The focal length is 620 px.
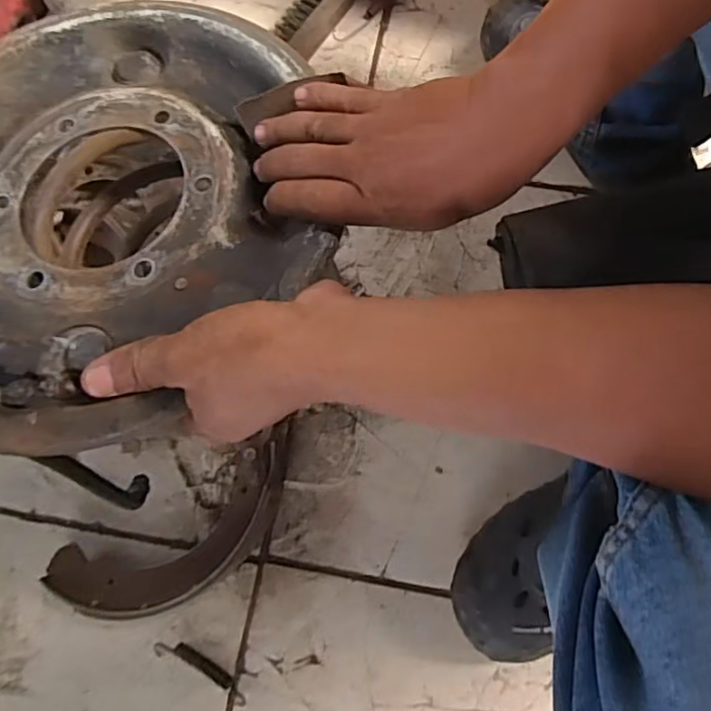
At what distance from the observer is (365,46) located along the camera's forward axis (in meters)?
0.67

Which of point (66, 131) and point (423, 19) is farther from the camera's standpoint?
point (423, 19)

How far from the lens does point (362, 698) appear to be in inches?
25.06

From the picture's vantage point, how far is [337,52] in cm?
67.1

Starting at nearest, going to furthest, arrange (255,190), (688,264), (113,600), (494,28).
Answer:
(688,264) → (255,190) → (494,28) → (113,600)

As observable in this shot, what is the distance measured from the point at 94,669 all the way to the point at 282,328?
520mm

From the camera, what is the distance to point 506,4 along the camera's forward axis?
22.97 inches

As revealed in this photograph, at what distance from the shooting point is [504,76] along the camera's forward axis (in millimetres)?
266

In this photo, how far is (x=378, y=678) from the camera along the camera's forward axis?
63.5 cm

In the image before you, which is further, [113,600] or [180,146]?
[113,600]

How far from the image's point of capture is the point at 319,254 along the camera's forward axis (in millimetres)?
336

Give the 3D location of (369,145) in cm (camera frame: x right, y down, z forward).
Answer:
(0.7, -11.1, 31.3)

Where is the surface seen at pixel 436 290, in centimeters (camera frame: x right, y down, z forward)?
(8.6, -7.2, 64.2)

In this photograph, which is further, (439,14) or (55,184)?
(439,14)

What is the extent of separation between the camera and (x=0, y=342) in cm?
33.1

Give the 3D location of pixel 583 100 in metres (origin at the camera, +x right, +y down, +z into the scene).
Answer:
(0.106, -0.118, 0.259)

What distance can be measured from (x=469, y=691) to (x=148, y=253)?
0.49m

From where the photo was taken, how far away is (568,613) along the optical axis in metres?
0.34

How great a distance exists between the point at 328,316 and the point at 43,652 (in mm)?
546

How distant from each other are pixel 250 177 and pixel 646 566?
0.948ft

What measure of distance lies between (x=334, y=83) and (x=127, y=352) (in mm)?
180

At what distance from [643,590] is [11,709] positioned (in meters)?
0.65

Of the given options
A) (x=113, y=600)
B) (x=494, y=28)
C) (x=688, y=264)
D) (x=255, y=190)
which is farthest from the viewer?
(x=113, y=600)
